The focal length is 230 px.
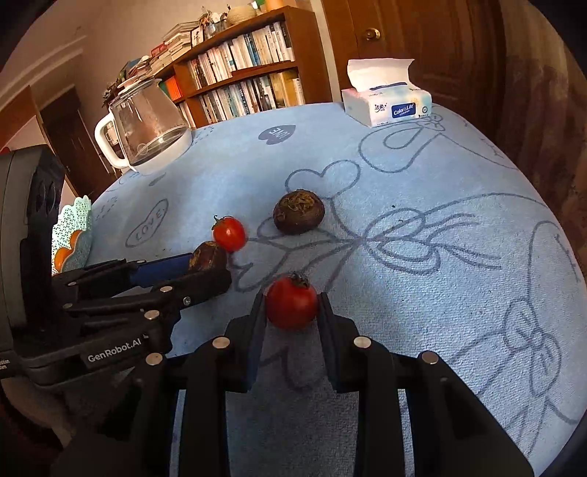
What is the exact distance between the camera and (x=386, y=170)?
8.18 inches

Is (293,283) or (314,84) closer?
(293,283)

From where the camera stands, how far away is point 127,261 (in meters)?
0.21

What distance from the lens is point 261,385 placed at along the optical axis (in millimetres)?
108

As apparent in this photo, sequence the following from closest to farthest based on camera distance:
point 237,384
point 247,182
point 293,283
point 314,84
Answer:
1. point 237,384
2. point 293,283
3. point 247,182
4. point 314,84

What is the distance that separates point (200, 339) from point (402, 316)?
0.13 metres

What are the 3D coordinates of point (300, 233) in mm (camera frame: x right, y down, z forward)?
(7, -6, 175)

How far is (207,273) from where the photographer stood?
0.13 m

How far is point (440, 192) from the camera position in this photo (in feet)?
0.56

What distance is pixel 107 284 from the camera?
0.12 meters

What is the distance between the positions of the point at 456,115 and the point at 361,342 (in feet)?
1.44

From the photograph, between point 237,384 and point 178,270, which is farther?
point 178,270

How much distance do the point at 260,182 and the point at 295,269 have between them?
122 mm

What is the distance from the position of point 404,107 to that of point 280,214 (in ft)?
0.89

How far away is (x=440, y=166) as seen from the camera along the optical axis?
0.641ft

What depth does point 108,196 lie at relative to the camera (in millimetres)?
362

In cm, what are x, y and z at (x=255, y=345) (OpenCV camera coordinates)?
(-1.5, 4.2, 8.4)
